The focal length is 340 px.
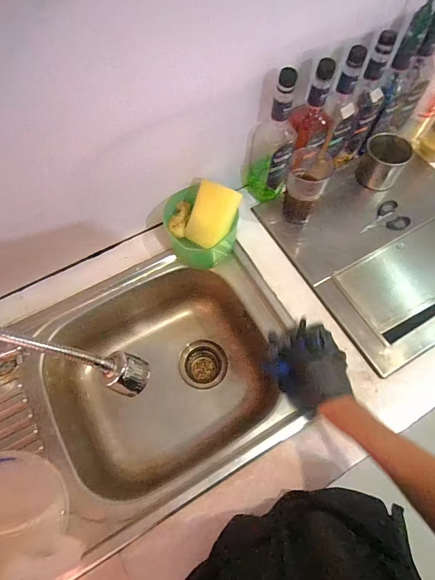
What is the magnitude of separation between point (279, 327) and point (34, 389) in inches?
17.97

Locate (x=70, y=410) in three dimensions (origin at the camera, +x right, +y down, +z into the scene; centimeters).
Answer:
(-30.0, 24.7, 69.9)

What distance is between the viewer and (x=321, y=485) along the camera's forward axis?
545 mm

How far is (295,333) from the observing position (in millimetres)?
636

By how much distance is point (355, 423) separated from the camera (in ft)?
1.669

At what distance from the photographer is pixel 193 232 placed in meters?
0.694

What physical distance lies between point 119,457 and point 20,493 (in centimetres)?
27.3

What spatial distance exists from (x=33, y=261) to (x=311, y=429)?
0.624m

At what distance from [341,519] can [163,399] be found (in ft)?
1.436

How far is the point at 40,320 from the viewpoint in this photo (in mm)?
649

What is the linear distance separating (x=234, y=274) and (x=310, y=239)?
0.614ft

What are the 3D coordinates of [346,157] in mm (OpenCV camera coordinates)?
(308, -318, 815)

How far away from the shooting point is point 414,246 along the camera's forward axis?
72.0cm

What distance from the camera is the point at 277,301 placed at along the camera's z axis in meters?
0.682

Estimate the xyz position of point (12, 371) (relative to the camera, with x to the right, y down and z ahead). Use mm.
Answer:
(-377, 150, 626)

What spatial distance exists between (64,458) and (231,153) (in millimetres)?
683

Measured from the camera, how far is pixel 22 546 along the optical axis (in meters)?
0.426

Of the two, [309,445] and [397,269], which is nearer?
[309,445]

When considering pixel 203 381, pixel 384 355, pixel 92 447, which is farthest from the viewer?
pixel 203 381

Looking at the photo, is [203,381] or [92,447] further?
[203,381]

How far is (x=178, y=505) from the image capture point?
53.7 cm

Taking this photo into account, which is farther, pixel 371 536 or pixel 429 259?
pixel 429 259

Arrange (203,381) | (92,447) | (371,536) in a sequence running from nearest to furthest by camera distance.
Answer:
(371,536)
(92,447)
(203,381)
